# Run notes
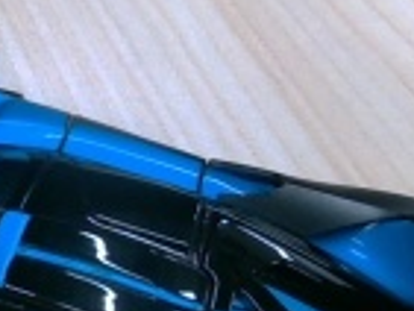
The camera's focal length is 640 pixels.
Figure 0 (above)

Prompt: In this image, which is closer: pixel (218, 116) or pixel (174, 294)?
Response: Pixel (174, 294).

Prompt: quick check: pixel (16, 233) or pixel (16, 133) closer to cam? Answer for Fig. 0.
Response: Pixel (16, 233).

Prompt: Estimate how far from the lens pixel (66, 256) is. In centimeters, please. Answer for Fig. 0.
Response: 8.5 cm.

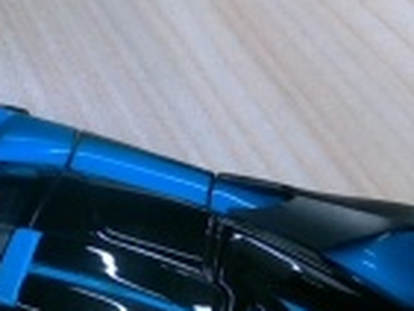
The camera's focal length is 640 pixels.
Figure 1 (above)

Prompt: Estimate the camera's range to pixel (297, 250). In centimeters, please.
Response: 10.0 cm.

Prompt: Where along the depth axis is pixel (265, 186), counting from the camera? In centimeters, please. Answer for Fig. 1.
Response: 11.0 cm.

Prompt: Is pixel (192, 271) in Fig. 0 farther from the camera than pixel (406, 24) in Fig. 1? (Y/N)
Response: N.

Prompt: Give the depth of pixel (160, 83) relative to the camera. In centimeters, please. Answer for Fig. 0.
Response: 14.7 cm.

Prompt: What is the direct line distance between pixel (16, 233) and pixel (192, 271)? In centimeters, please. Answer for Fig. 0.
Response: 2.5 cm.

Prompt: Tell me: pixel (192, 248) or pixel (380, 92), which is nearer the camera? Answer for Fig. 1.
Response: Pixel (192, 248).

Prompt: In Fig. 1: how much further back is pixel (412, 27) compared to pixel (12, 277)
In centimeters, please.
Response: 8.9 cm.

